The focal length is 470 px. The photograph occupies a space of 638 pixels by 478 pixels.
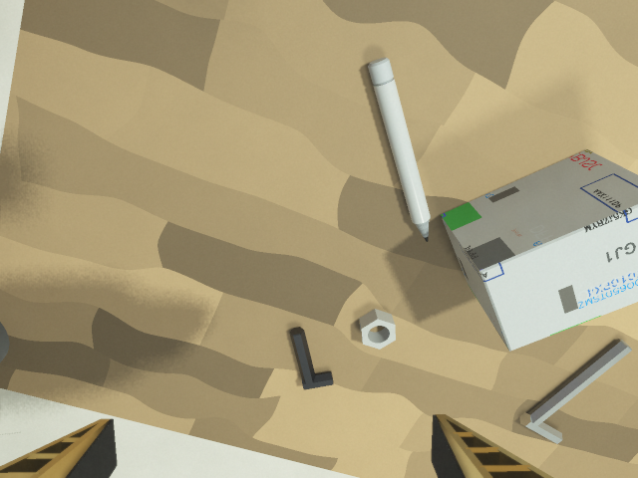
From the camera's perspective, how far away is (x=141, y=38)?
20.0 centimetres

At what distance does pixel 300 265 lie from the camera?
256 mm

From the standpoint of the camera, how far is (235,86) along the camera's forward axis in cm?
21.1

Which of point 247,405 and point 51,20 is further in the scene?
point 247,405

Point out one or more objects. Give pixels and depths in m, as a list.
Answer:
- nut [377,336]: 0.277 m
- hex key [307,363]: 0.278 m
- pen [400,142]: 0.217 m
- box [551,247]: 0.191 m

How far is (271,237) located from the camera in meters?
0.247

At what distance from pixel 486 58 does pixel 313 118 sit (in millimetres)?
83

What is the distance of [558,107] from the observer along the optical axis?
0.734 feet

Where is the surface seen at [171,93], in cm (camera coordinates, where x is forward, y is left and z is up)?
(21.1, 6.6, 6.6)

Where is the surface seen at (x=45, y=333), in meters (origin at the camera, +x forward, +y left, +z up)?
(0.267, 0.156, -0.054)

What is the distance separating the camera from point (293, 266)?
256 mm

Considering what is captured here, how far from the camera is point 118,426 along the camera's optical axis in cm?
30.4

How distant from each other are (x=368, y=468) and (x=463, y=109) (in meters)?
0.257

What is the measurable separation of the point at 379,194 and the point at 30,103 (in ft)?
0.548

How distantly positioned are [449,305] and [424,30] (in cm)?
15.1

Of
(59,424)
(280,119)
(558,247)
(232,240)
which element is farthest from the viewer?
(59,424)

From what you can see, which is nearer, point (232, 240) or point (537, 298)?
point (537, 298)

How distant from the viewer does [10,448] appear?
0.307 metres
